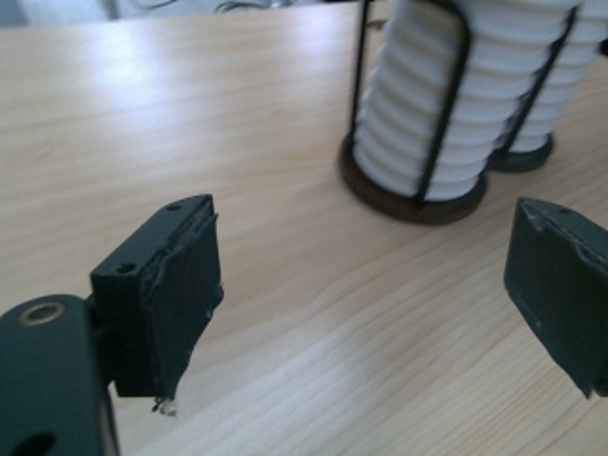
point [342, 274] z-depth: 22.7 centimetres.
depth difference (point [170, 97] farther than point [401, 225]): 7.5 centimetres.
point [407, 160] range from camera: 24.7 centimetres.
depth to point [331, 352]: 19.5 centimetres.
